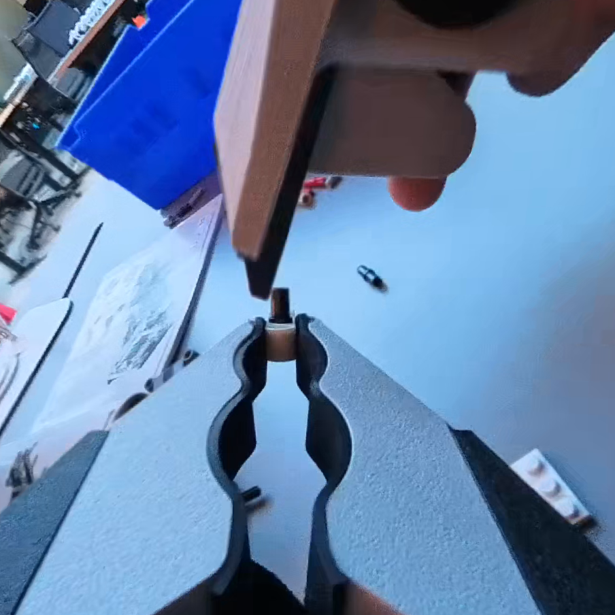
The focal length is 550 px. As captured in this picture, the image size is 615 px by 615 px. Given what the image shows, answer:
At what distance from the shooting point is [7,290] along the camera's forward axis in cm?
493.4

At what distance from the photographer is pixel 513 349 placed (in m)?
0.19

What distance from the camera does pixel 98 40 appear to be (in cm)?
333.0

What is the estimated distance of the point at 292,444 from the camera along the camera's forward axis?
229 millimetres

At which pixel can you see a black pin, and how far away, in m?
(279, 300), 0.143 m

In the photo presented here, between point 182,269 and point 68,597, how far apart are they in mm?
365

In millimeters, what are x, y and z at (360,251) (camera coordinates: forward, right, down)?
(281, 26, -25)

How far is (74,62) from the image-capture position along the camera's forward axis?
11.197 feet

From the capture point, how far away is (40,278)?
74.5 cm

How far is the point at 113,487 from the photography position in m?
0.08

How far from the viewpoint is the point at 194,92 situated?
445 mm

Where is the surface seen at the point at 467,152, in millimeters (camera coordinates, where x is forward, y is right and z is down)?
(165, 45, -42)
